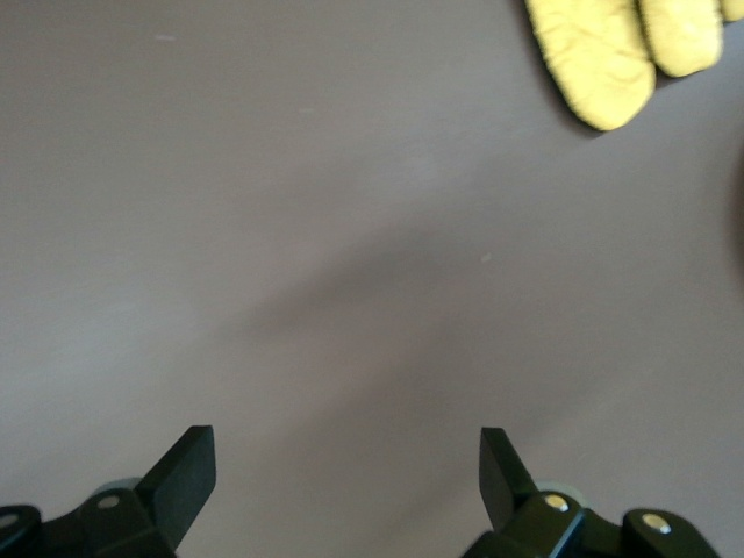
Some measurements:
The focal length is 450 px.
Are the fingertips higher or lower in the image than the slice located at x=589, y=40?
lower
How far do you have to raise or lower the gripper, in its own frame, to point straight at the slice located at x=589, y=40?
up: 0.245 m
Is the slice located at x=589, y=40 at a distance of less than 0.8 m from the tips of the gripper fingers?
yes
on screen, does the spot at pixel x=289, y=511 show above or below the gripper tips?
below
